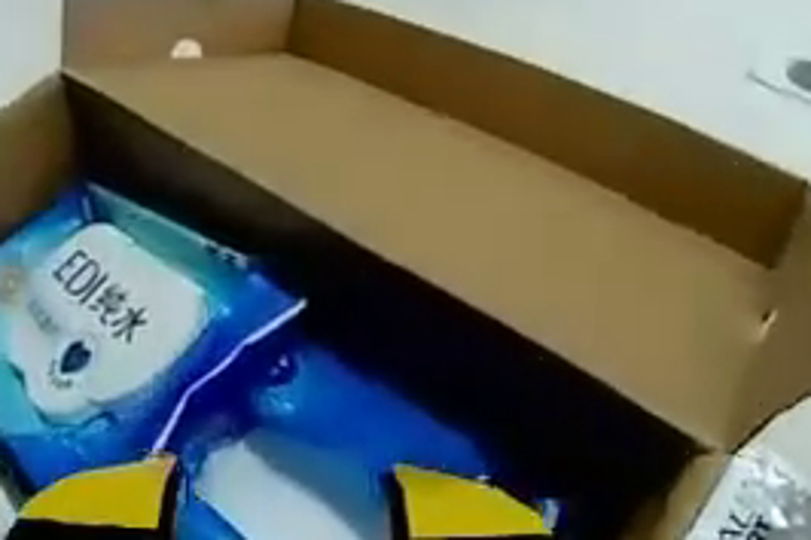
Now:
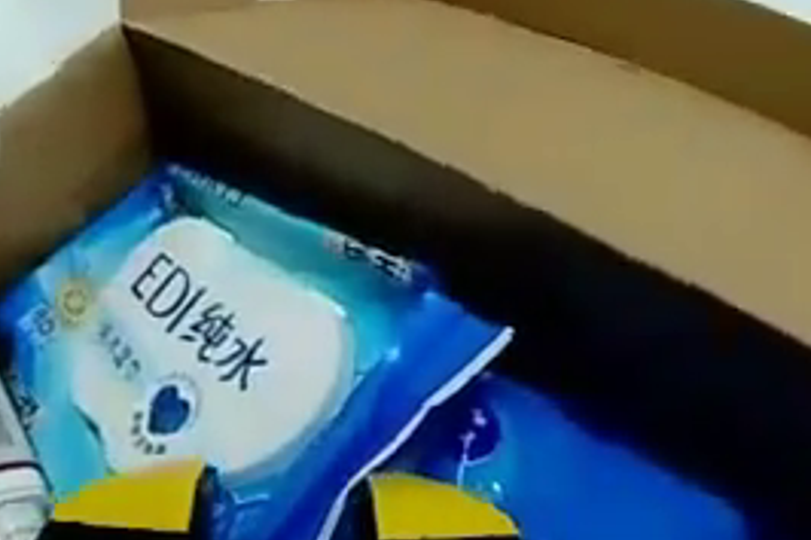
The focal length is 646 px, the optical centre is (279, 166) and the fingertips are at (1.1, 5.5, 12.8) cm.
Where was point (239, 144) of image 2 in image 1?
[142, 171]
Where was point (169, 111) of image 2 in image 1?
[92, 142]
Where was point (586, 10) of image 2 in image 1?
[435, 81]
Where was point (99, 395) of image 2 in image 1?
[25, 350]
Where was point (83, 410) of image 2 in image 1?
[13, 363]
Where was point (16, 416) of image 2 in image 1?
out of view
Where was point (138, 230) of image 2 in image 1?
[63, 232]
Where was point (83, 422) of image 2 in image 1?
[12, 371]
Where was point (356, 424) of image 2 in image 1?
[194, 360]
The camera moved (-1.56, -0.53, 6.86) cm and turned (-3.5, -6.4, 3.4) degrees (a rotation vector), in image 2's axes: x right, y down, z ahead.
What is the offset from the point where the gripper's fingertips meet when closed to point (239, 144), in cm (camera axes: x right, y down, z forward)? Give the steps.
In image 1: (142, 171)
Lens distortion: too large to triangulate
Estimated depth ≈ 19.8 cm
Right of the camera = (x - centre x) × depth / focal length = (239 - 279) × 19.8 / 646 = -1.2 cm
Down from the camera = (y - centre y) × depth / focal length = (144 - 166) × 19.8 / 646 = -0.7 cm
From the fingertips = (right, down, depth) - fingertips = (-1.2, -0.7, 19.8) - (1.1, 5.5, 12.8) = (-2.3, -6.2, 7.0) cm
Would closing now pinch that exact spot? no
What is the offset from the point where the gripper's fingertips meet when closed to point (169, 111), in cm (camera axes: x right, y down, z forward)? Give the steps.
In image 1: (92, 142)
Lens distortion: small
With the camera's turn undone = (92, 142) rotated by (3.5, 6.4, -3.4) degrees = (165, 112)
Parallax in x = 165 - 169 = -4 px, too small to triangulate
Estimated depth ≈ 22.7 cm
Right of the camera = (x - centre x) × depth / focal length = (169 - 279) × 22.7 / 646 = -3.9 cm
Down from the camera = (y - centre y) × depth / focal length = (111 - 166) × 22.7 / 646 = -1.9 cm
From the fingertips = (right, down, depth) - fingertips = (-3.9, -1.9, 22.7) - (1.1, 5.5, 12.8) = (-5.0, -7.4, 9.9) cm
Would closing now pinch that exact spot? no
